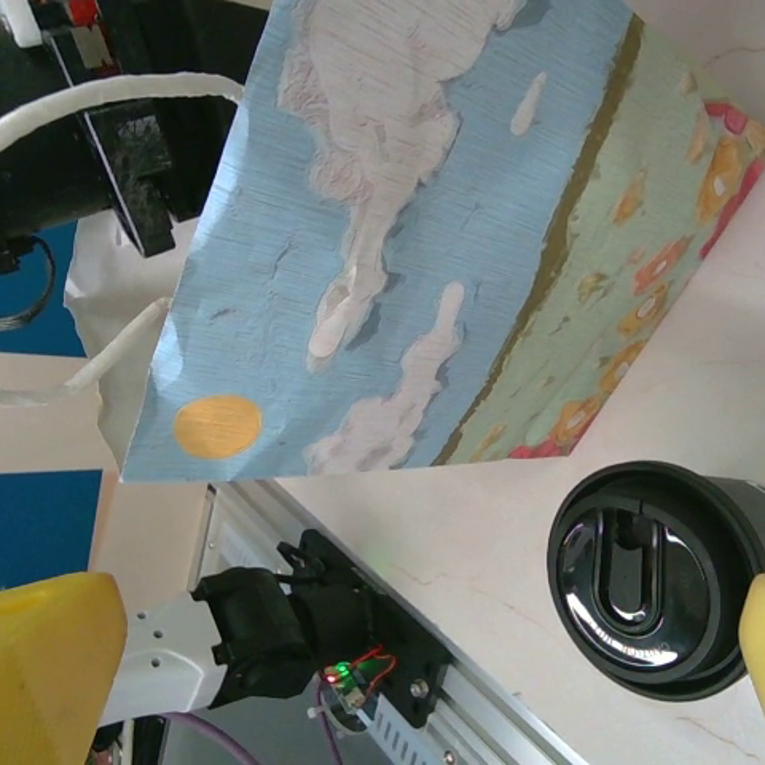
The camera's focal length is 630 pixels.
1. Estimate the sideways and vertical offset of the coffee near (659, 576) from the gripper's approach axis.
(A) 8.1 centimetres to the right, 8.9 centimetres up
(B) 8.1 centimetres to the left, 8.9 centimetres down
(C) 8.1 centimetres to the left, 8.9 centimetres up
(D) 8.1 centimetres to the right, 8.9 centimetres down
(D)
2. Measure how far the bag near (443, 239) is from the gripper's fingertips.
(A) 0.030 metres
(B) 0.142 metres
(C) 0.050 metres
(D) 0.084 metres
(B)
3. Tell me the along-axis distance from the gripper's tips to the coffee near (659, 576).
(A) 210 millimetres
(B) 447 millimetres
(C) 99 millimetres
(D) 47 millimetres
(C)
